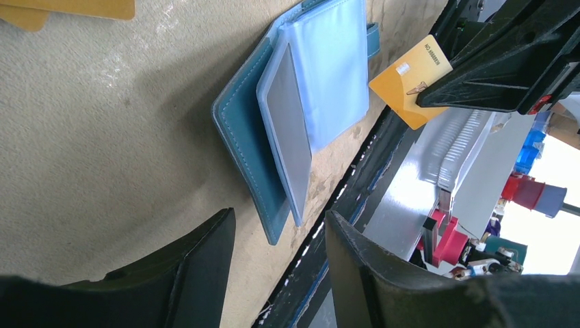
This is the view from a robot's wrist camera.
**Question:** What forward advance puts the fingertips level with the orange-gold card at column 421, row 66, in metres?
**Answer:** Along where the gripper points, the separation between its tips and the orange-gold card at column 421, row 66 is 0.124 m.

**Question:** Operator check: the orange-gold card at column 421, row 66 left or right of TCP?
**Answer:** The side of the gripper that the orange-gold card at column 421, row 66 is on is the right.

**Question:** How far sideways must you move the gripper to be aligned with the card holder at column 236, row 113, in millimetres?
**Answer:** Lining my fingers up with the card holder at column 236, row 113 takes a sideways move of 16 mm to the left.

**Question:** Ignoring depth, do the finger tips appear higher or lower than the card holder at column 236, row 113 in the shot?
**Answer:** In the shot, the finger tips appear lower than the card holder at column 236, row 113.

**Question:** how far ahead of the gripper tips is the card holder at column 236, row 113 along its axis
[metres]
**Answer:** Measured along the approach axis, the fingertips are short of the card holder at column 236, row 113 by 0.015 m.

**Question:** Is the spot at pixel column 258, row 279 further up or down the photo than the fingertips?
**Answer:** The spot at pixel column 258, row 279 is further down in the photo.

